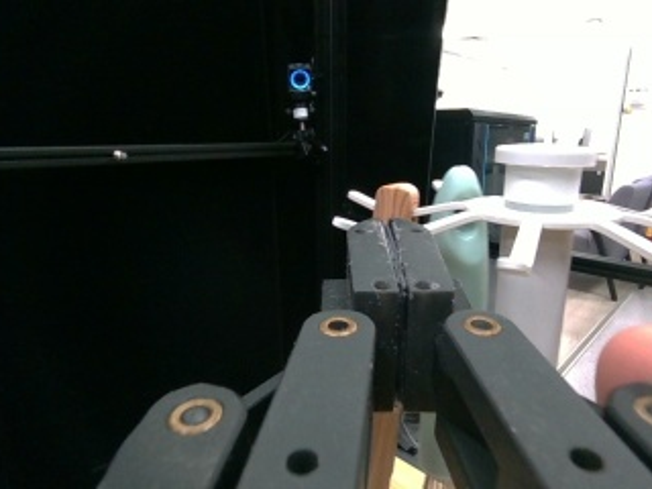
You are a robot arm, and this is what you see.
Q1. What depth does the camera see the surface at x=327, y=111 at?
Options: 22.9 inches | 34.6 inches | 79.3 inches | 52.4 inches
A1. 52.4 inches

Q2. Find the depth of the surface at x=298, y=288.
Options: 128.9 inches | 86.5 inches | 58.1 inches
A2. 58.1 inches

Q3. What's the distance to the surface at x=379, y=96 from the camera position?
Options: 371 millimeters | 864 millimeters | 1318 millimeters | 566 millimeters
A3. 1318 millimeters

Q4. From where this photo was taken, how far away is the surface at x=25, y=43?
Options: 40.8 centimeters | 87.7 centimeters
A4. 87.7 centimeters

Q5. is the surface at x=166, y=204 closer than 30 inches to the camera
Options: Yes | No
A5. No

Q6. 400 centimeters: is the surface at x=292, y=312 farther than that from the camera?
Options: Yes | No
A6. No

